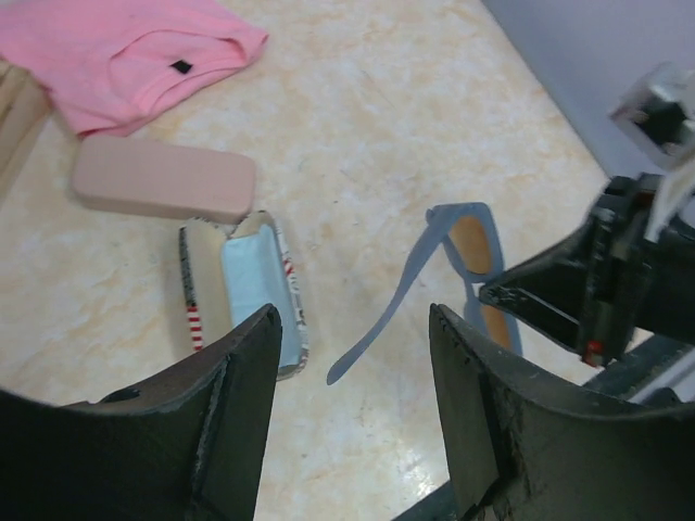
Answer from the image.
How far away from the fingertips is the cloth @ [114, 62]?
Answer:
The separation between the fingertips and the cloth @ [114, 62] measures 17.6 in.
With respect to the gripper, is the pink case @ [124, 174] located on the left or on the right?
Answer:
The side of the gripper that the pink case is on is the left.
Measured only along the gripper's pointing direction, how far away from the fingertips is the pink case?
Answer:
In the pointing direction, the distance still to close between the jaws and the pink case is 9.2 in.
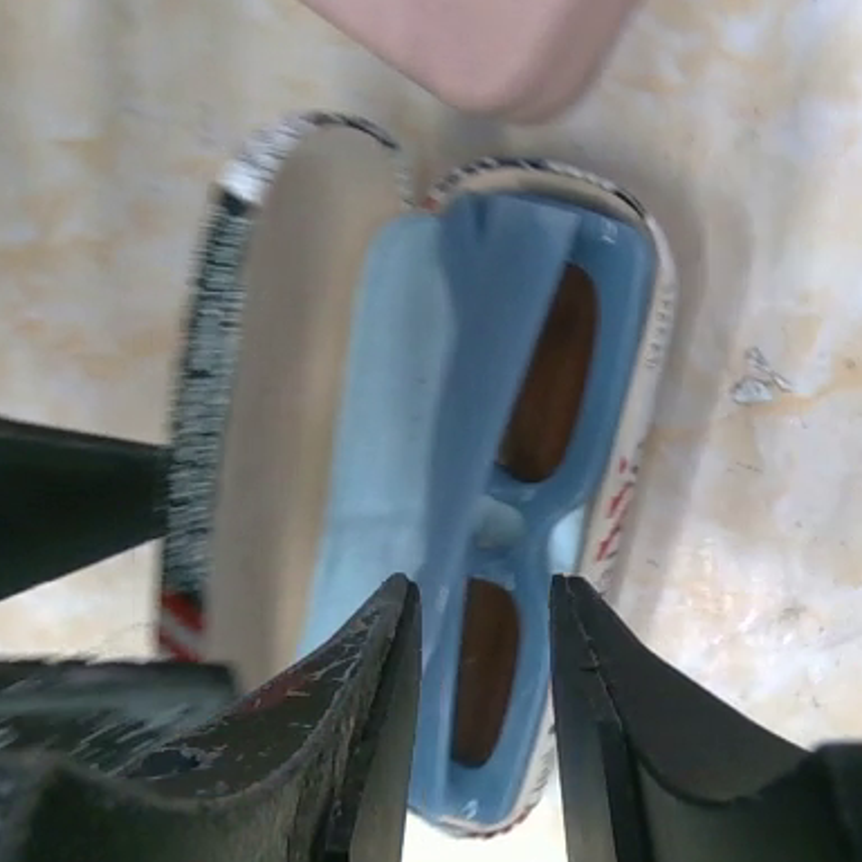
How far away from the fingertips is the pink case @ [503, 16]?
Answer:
The separation between the fingertips and the pink case measures 4.1 in.
